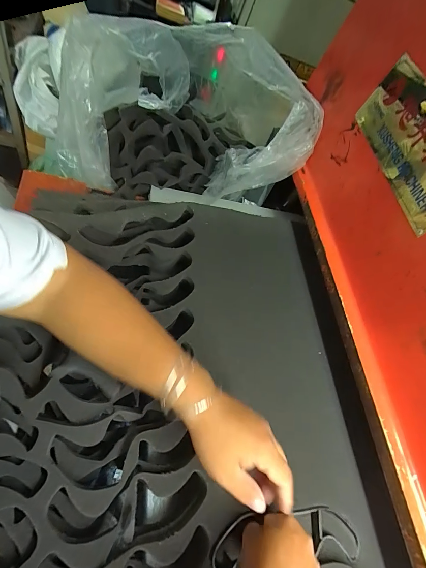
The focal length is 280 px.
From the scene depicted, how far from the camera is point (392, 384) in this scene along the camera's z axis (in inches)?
15.82

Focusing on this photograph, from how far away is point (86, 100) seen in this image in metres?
0.49

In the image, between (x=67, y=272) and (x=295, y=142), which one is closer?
(x=67, y=272)

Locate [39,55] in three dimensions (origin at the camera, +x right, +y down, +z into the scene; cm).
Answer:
(-56.9, -75.3, 92.9)

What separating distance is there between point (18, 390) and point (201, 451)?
22.5 cm

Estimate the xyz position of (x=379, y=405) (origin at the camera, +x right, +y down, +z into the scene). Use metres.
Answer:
(0.243, 0.177, 0.412)

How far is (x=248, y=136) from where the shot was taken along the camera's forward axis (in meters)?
0.77

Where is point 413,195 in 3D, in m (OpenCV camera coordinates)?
(0.287, -0.126, 0.405)

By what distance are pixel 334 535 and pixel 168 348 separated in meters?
0.35

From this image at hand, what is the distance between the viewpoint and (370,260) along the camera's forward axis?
0.47 meters

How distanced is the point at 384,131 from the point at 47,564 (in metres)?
0.73

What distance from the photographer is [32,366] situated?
1.193 ft

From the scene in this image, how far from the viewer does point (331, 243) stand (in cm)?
53.1

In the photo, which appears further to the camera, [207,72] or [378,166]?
[207,72]

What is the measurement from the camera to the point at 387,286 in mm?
440

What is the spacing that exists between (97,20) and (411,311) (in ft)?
2.07

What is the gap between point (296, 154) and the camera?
59.2 cm

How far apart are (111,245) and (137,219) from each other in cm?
8.6

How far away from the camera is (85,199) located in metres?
0.51

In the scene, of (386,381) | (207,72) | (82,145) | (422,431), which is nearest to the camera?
(422,431)

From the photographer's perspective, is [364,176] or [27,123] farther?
[27,123]

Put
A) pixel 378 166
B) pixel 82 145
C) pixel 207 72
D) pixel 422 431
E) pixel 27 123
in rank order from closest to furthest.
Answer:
pixel 422 431 < pixel 378 166 < pixel 82 145 < pixel 207 72 < pixel 27 123

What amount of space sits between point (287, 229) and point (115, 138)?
15.97 inches
